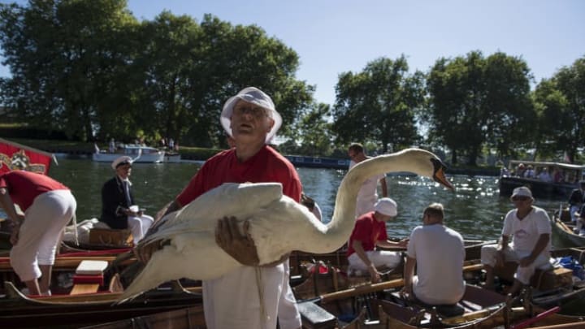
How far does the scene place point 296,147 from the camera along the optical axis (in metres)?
64.1

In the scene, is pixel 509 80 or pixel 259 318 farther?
pixel 509 80

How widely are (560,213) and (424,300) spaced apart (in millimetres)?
15773

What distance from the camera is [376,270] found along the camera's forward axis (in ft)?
22.5

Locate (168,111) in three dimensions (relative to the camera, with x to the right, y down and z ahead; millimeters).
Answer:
(-15204, -6480, 54469)

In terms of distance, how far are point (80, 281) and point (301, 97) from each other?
50.2 meters

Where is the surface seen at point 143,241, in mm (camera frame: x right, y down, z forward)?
(-935, 484, 2785)

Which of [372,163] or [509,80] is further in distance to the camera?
[509,80]

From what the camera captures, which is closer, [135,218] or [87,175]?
[135,218]

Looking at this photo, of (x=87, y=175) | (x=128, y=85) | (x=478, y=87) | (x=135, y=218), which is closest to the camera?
(x=135, y=218)

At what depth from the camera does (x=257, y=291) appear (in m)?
2.79

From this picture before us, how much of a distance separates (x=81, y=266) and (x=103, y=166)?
34.2 metres

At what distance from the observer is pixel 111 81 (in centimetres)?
5072

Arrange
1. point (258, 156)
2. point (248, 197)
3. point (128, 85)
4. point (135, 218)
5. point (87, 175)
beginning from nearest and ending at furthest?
point (248, 197) → point (258, 156) → point (135, 218) → point (87, 175) → point (128, 85)

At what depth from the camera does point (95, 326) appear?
14.1ft

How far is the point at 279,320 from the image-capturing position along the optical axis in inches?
128

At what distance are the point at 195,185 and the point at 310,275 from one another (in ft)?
12.9

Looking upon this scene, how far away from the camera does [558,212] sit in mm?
20641

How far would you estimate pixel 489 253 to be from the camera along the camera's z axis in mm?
7430

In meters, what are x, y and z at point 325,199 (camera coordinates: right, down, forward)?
(1.90, 2.02, 25.62)

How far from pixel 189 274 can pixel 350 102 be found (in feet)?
212

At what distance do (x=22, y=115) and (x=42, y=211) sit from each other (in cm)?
5115

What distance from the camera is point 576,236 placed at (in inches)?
551
